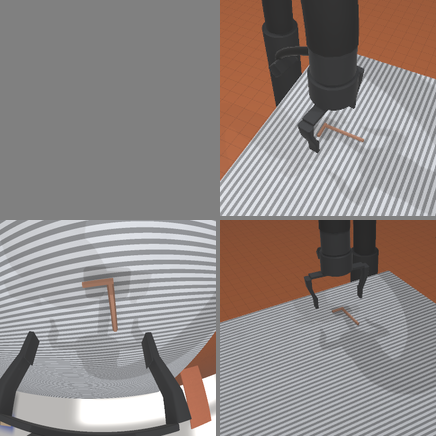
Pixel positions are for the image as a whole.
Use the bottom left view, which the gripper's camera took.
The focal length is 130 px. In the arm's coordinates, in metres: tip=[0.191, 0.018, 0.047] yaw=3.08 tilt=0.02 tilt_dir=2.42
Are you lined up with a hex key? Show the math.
Hex key: at (110, 295)
Going straight down, the gripper lands at: (90, 304)
Gap right in the image ≈ 0.024 m
Gap up in the image ≈ 0.018 m
Image right, in the arm's axes = (cos(yaw), sin(yaw)) = (cos(3.08), sin(3.08)) = (-0.998, 0.062)
Image up, in the arm's axes = (-sin(yaw), cos(yaw)) = (-0.062, -0.998)
Move = gap right × image right + gap up × image up = 0.024 × (-0.998, 0.062) + 0.018 × (-0.062, -0.998) = (-0.025, -0.016) m
Target = tip + move = (0.191, 0.018) + (-0.025, -0.016) = (0.166, 0.002) m
Distance to move = √((-0.025)² + (-0.016)²) = 0.030 m
Lined up (within 0.02 m)? 0.030 ≥ 0.02, so no
